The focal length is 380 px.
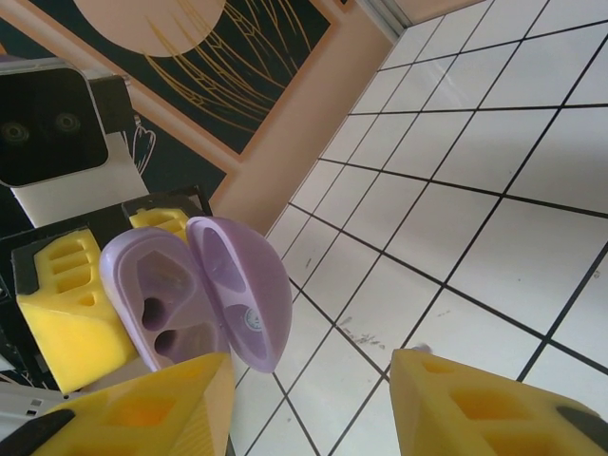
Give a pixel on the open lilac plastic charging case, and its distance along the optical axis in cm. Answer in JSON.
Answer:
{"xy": [191, 286], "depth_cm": 10.7}

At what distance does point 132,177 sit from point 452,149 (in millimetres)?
364

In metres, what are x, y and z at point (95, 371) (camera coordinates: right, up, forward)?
(-0.060, -0.040, 0.106)

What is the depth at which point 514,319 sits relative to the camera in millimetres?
282

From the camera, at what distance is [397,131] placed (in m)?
0.545

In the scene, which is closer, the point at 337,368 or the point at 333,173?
the point at 337,368

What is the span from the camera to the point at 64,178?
0.157 m

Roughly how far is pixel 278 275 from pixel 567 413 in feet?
0.225

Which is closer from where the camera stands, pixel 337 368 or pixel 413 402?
pixel 413 402

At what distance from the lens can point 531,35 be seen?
430 millimetres

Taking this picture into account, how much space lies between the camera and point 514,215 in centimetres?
32.8

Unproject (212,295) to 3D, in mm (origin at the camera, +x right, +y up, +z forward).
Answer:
(-27, -19, 112)

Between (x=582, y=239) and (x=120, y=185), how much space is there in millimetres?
310

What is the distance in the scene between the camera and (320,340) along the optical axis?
43.8 cm

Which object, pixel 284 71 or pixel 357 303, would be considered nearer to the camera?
pixel 357 303

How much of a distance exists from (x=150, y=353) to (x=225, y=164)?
25.30 inches

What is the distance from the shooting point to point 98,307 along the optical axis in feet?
0.339

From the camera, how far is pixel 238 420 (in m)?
0.479
